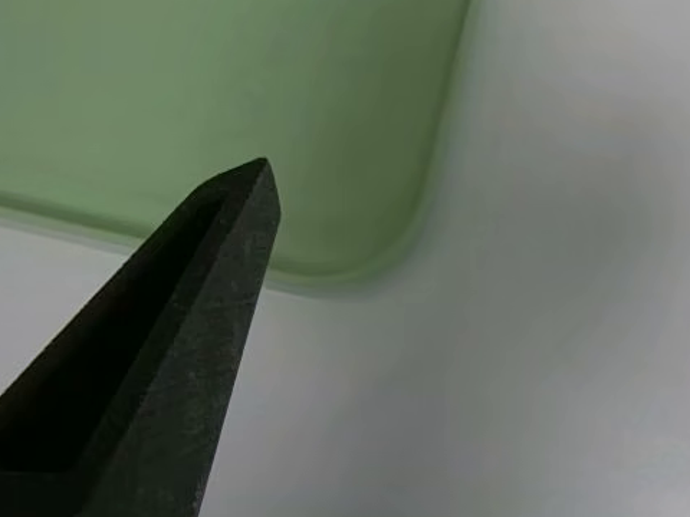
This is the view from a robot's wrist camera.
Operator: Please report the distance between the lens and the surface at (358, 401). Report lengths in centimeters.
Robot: 29.1
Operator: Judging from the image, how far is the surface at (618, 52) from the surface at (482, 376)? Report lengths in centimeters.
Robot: 11.1
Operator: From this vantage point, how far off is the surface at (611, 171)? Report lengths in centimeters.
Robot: 28.0
